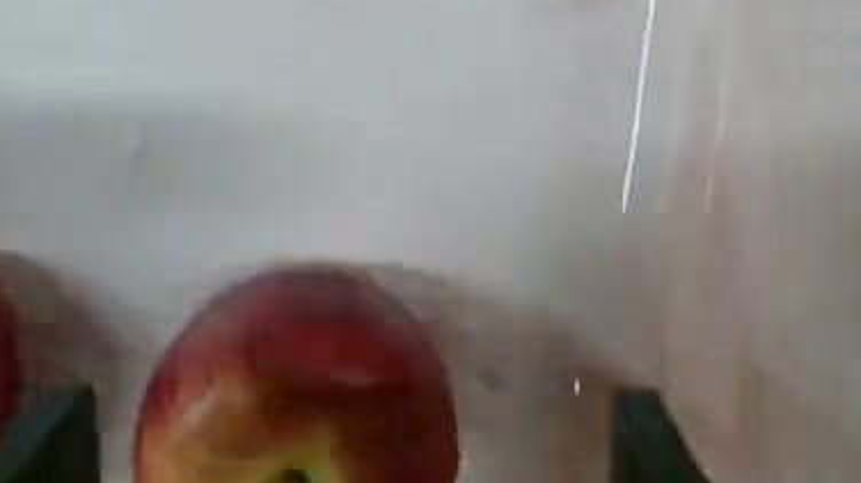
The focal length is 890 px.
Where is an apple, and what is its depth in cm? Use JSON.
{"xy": [298, 429], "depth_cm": 18.2}
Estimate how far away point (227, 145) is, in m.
0.24
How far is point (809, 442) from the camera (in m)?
0.23
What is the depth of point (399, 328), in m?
0.20
